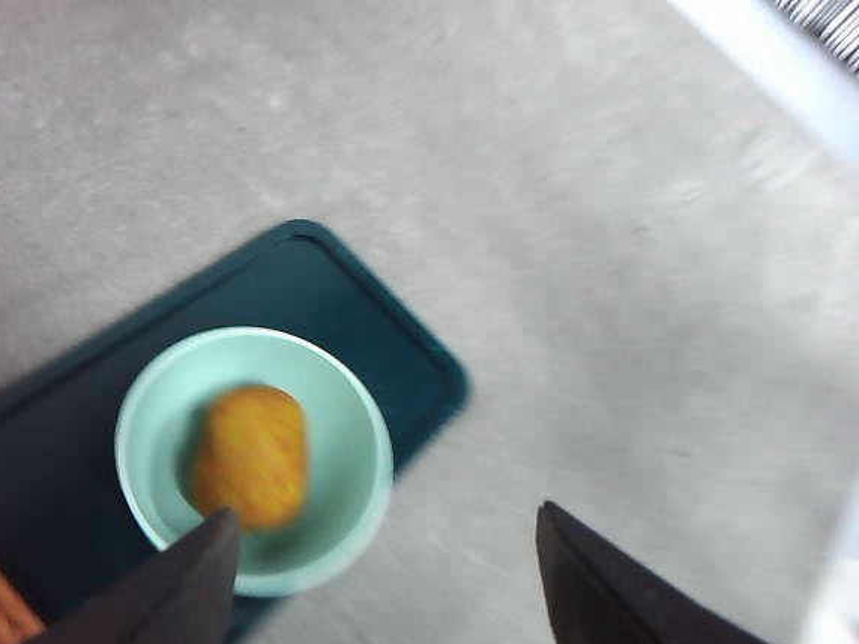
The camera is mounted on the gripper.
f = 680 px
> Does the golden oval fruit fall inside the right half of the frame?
no
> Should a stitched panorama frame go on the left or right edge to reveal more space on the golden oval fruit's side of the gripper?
left
